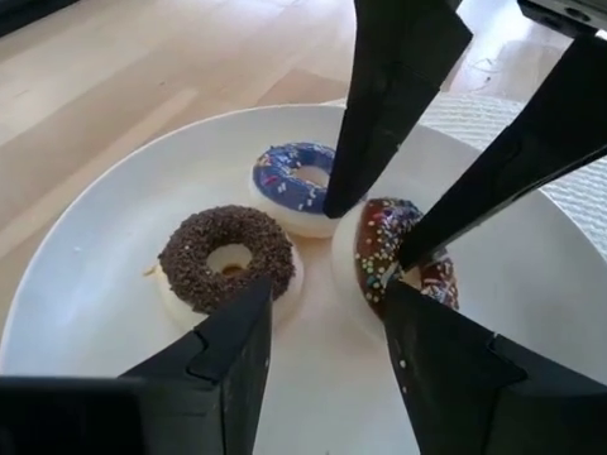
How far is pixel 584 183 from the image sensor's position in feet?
0.666

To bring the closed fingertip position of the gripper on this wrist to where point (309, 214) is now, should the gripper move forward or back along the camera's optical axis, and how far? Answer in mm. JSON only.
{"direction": "forward", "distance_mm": 38}

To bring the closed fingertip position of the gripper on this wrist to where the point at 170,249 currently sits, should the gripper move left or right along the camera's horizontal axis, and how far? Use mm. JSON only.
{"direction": "left", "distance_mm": 46}

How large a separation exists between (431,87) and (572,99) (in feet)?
0.162

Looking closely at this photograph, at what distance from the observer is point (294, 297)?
0.429ft

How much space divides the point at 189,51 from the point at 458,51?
0.629ft

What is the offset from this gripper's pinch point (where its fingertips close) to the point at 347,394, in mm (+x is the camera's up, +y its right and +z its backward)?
(-30, 9, -14)

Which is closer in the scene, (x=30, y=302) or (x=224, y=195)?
(x=30, y=302)

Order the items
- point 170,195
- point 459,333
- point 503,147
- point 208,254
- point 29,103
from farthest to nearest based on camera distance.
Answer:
point 29,103 > point 170,195 > point 208,254 > point 503,147 > point 459,333

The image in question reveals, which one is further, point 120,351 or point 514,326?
point 514,326

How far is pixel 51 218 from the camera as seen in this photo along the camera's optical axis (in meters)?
0.164

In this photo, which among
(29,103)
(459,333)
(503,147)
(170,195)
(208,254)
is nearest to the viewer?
(459,333)

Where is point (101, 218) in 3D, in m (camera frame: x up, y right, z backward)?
(0.003, -0.073, -0.144)

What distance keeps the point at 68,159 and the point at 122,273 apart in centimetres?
8.4

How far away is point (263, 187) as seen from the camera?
0.505ft

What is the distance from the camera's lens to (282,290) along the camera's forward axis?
12.7 centimetres

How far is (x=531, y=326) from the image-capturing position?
14.0 centimetres

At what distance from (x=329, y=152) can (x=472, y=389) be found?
0.419ft

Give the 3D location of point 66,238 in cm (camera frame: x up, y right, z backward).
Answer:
(-0.4, -7.9, -13.2)

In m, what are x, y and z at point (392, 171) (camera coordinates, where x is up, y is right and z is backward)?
(0.025, 0.039, -0.184)

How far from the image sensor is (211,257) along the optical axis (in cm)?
12.9

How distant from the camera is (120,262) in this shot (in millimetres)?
140

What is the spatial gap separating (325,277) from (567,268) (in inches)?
3.33

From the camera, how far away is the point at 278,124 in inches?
7.26

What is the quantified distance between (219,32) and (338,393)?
0.847 ft

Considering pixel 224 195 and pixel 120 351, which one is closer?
pixel 120 351

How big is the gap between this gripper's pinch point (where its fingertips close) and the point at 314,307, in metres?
0.034
